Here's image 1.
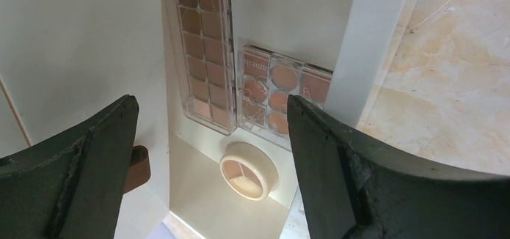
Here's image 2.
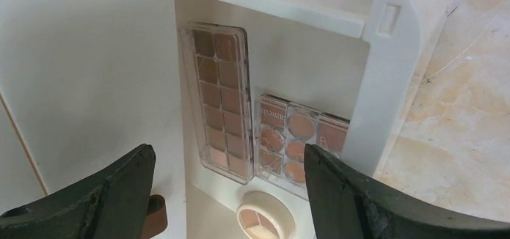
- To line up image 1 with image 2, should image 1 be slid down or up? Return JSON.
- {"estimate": "down"}
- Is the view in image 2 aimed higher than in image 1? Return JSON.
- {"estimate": "yes"}
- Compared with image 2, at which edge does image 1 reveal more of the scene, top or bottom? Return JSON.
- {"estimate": "bottom"}
